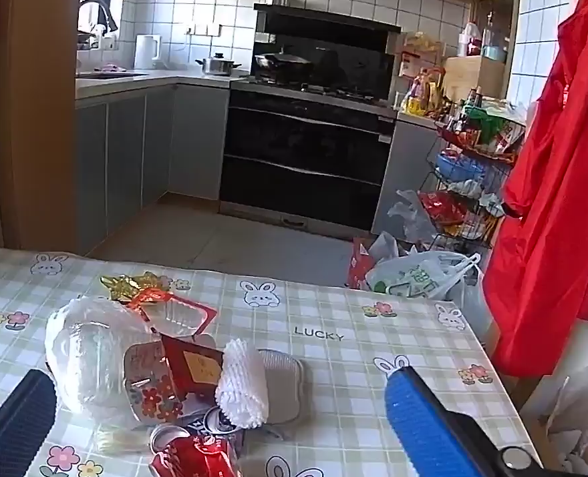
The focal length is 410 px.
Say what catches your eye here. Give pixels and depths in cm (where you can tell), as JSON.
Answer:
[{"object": "white foam net", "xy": [241, 383]}, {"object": "clear crumpled plastic bag", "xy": [93, 358]}, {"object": "red wrapper", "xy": [195, 365], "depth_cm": 48.0}, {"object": "crushed red can", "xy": [198, 475], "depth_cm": 40.4}, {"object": "table", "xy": [355, 365], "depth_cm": 68.9}, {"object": "red apron", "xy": [562, 205], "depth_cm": 77.7}]

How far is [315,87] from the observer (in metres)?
2.32

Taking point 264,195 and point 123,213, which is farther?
point 264,195

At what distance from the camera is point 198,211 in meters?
2.41

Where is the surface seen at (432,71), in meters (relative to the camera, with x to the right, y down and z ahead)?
(0.904, -1.041, 2.346)

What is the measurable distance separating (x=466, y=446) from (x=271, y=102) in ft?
7.38

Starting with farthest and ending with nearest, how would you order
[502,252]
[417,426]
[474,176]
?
[474,176] → [502,252] → [417,426]

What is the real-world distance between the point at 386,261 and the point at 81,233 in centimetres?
126.1

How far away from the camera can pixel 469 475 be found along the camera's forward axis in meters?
0.07

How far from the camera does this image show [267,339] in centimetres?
71.1

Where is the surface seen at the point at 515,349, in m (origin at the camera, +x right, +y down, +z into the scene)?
(0.535, 0.249, 0.849)

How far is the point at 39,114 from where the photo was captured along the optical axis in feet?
3.14

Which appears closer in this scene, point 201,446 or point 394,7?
point 201,446

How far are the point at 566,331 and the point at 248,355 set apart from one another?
2.594 feet

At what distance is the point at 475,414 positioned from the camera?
61.6cm

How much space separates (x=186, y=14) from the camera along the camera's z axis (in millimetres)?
2508

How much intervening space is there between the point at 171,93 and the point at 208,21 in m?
0.79

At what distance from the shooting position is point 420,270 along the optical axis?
152.6 centimetres
